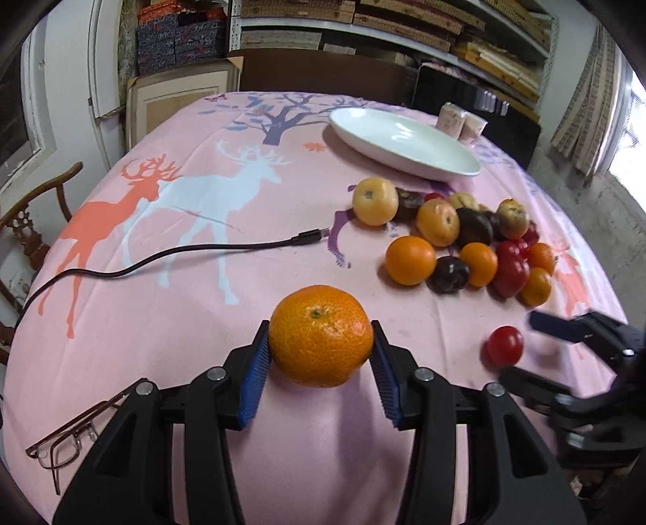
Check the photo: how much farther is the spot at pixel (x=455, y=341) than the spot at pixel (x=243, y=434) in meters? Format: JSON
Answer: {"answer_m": 0.053}
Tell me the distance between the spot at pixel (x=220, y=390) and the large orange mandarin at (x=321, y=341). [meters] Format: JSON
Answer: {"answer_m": 0.041}
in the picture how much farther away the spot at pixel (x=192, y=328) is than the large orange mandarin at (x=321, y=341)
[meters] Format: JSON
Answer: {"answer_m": 0.042}
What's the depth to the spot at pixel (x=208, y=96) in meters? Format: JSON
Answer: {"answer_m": 0.512}
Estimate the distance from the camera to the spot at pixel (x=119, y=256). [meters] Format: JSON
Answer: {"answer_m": 0.151}
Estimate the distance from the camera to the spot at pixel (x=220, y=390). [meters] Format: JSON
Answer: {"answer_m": 0.070}
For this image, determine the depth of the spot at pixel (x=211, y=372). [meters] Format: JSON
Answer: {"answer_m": 0.077}
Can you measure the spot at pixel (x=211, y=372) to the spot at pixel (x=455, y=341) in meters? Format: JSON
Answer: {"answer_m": 0.155}
